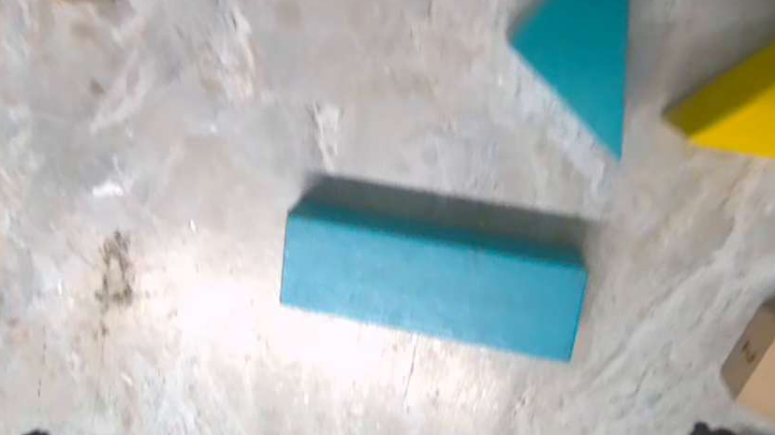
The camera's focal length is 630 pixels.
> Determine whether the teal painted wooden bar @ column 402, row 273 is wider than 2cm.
Yes
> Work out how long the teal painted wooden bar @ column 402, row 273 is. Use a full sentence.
Lengthwise, the teal painted wooden bar @ column 402, row 273 comes in at around 8.8cm.
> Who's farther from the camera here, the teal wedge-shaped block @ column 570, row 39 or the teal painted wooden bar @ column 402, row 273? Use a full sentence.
Of the two, the teal wedge-shaped block @ column 570, row 39 and the teal painted wooden bar @ column 402, row 273, the farther is the teal painted wooden bar.
